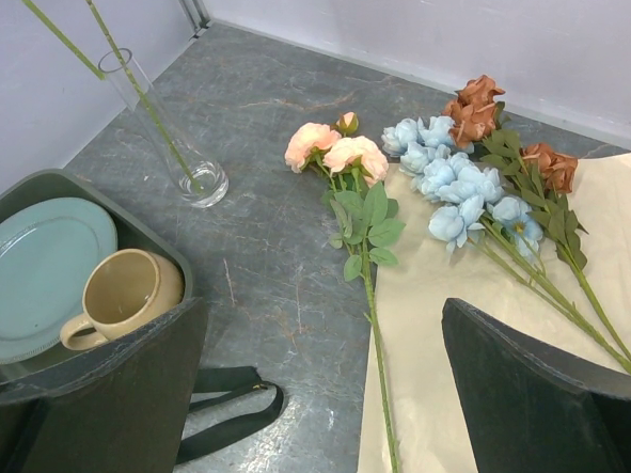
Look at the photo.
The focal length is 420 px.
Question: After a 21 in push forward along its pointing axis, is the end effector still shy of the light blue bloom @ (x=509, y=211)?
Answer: no

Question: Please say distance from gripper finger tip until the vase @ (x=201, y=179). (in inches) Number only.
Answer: 17.5

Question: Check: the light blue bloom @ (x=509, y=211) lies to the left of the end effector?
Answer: no

